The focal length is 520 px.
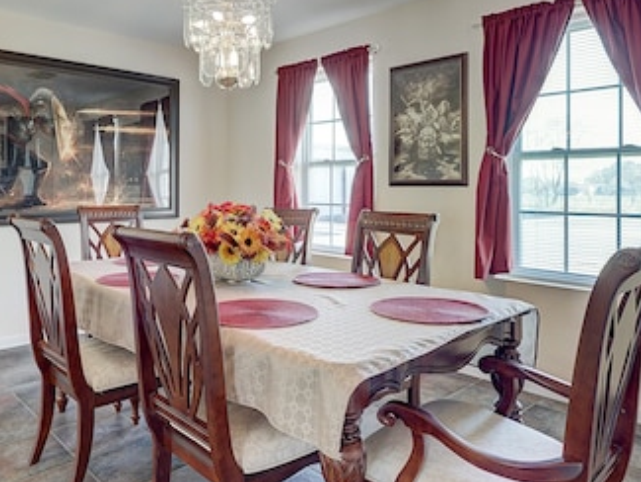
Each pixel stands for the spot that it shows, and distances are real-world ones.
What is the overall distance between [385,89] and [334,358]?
2.87 metres

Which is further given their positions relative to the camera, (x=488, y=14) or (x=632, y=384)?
(x=488, y=14)

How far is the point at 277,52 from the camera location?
460 centimetres

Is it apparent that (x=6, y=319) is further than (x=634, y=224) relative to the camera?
Yes

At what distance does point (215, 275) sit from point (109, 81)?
262cm

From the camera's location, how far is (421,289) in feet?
7.64

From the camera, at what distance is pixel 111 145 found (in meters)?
4.15

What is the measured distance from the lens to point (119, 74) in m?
4.13

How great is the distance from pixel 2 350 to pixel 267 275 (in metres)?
2.42

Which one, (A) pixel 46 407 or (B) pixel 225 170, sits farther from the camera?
(B) pixel 225 170

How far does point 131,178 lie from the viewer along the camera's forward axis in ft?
14.2

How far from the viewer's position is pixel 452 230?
3628 millimetres

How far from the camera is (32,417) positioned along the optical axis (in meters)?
2.70

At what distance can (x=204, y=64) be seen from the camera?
95.3 inches

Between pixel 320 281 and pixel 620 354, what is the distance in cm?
124

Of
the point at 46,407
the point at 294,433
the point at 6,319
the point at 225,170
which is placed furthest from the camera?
the point at 225,170

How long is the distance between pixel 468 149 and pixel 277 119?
1.77 meters

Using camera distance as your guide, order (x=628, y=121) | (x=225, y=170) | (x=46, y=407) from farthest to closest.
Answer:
(x=225, y=170) → (x=628, y=121) → (x=46, y=407)

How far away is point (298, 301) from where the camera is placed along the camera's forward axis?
2040 millimetres

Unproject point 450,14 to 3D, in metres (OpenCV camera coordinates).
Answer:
(0.85, -1.54, 3.48)

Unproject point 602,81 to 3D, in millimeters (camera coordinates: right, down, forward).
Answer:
(1552, -919, 3072)

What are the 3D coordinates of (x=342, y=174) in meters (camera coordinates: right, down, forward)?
(0.15, -0.58, 4.37)

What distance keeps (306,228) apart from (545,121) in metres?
1.58
